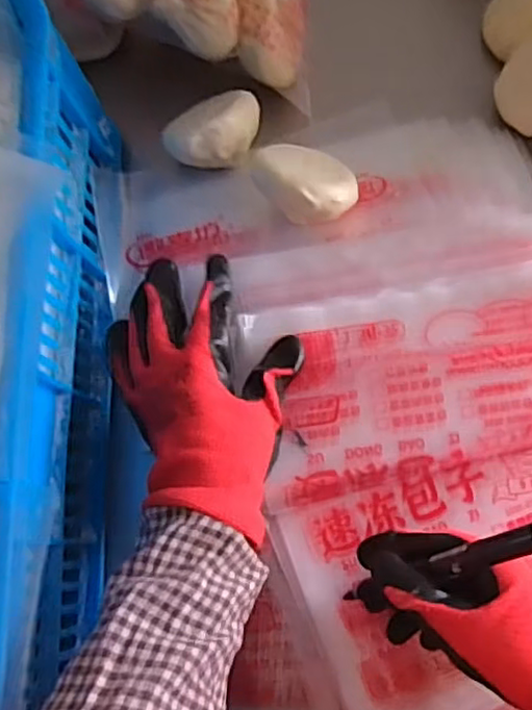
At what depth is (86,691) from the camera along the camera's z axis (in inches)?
12.48

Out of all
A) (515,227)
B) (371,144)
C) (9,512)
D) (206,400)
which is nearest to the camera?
(9,512)

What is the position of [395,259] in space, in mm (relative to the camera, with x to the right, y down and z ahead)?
(96, -68, 490)

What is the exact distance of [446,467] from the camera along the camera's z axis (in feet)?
1.511

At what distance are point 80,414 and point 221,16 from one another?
0.988 feet

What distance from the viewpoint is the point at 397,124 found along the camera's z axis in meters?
0.550

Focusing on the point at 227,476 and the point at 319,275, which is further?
the point at 319,275

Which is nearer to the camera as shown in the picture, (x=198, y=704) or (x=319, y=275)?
(x=198, y=704)

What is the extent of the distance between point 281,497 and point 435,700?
16.9 cm

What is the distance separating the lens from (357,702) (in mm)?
437

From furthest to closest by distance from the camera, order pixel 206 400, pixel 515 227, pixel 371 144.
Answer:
pixel 371 144 > pixel 515 227 > pixel 206 400

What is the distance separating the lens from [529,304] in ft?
1.492

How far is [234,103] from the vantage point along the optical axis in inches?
20.49

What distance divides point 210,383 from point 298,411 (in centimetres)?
6.9

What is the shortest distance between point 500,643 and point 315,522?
15.9 centimetres

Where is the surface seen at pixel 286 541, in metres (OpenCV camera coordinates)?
(0.017, 0.131, 0.471)

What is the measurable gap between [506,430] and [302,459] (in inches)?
5.43

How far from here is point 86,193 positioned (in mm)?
530

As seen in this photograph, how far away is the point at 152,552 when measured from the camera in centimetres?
37.5

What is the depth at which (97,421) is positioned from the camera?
0.510 metres

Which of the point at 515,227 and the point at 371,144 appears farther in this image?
the point at 371,144

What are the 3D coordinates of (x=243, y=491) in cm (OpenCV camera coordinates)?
(-1.1, 8.2, 40.6)

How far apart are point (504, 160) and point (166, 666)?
0.425m
